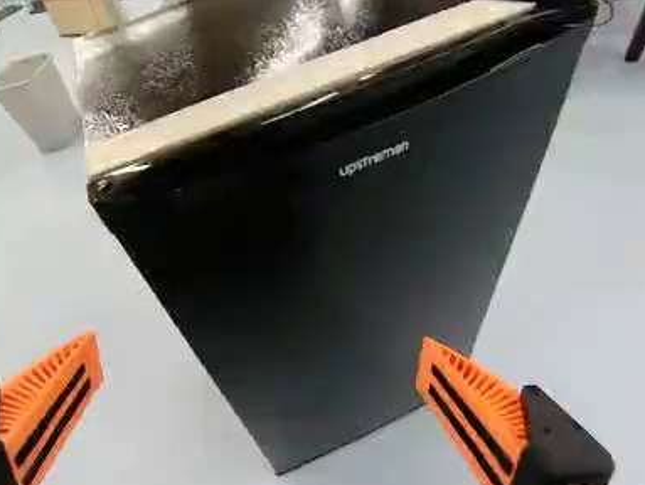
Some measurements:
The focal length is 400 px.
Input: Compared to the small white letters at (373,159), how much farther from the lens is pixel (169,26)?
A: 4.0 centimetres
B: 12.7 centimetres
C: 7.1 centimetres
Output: B: 12.7 centimetres
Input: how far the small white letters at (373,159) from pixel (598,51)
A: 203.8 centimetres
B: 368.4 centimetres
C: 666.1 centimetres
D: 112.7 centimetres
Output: A: 203.8 centimetres
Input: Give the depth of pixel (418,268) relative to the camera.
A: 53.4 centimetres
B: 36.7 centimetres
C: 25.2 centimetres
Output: A: 53.4 centimetres
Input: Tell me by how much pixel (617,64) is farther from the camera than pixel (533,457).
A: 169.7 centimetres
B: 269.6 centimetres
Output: A: 169.7 centimetres
